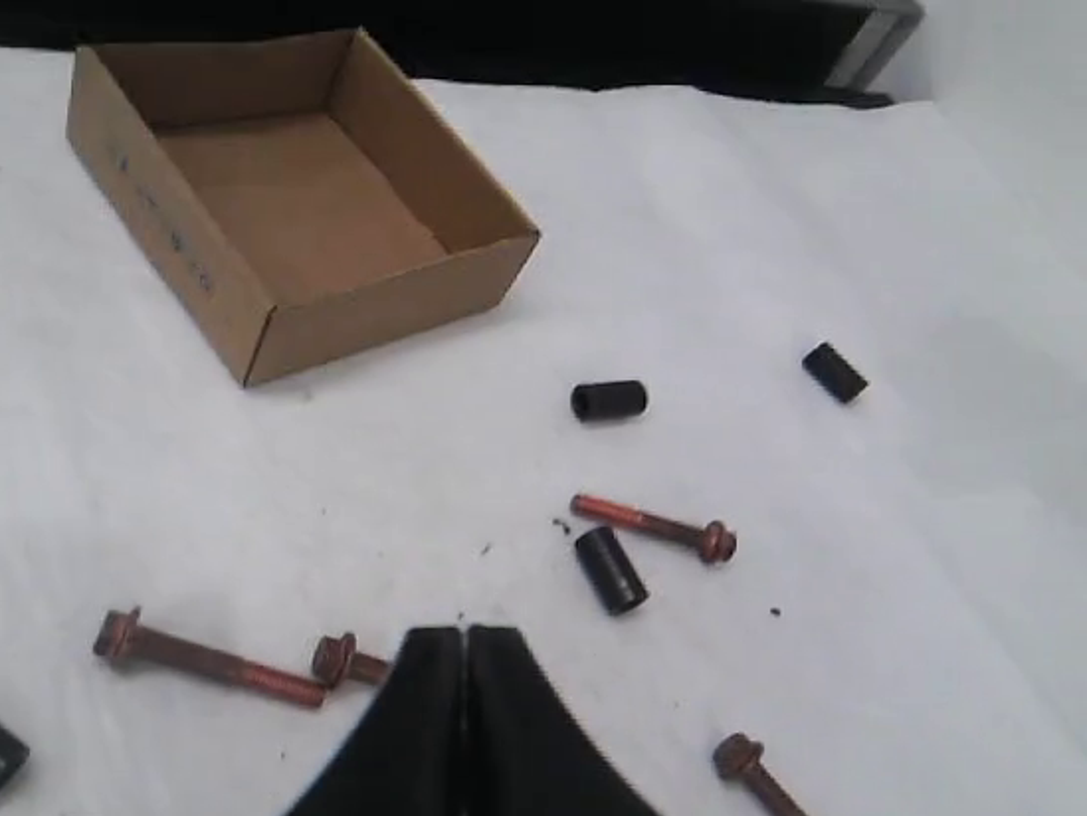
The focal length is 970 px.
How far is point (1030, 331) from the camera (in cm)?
67.5
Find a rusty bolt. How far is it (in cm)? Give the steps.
Position in the image: (337, 658)
Opposite edges: (311, 663), (374, 657)
Apparent span = √((374 − 311)² + (663 − 657)²) = 63 px
Real span ≈ 2.1 cm
Distance from the camera = focal length × real span ÷ apparent span = 970 × 2.1 ÷ 63 = 32.3 cm
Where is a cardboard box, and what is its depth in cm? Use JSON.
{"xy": [292, 187], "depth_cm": 47.0}
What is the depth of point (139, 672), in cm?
30.4
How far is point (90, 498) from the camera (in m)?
0.333
